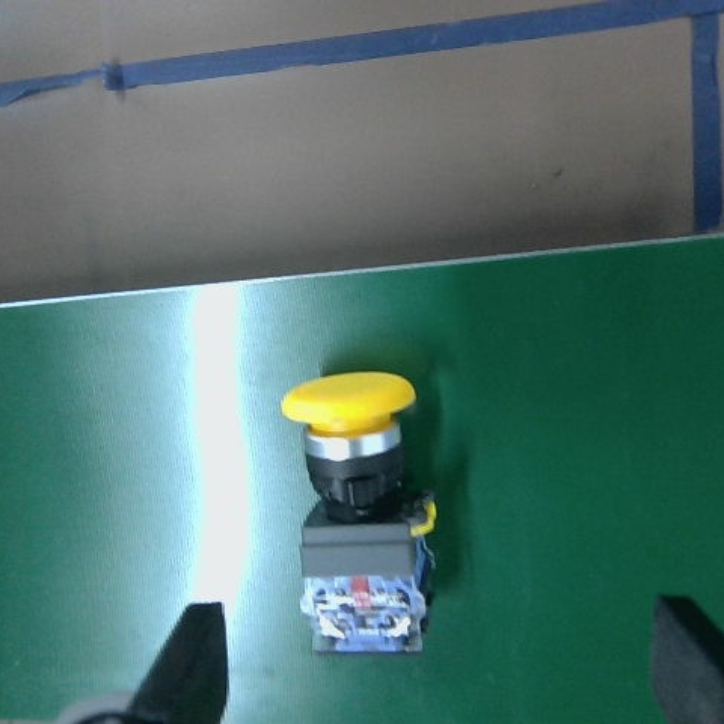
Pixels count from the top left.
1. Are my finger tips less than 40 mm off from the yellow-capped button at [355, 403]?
no
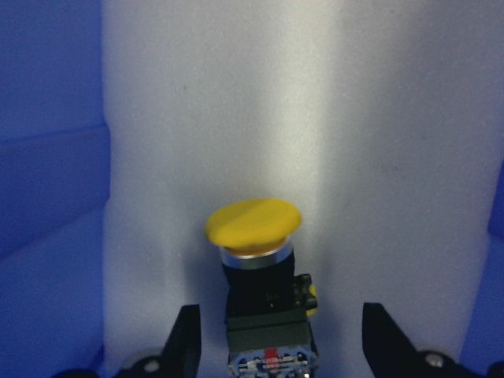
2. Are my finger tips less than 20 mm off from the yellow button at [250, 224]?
no
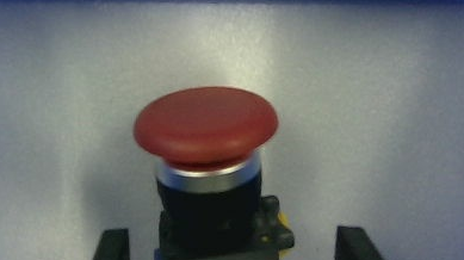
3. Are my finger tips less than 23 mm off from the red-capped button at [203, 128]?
no
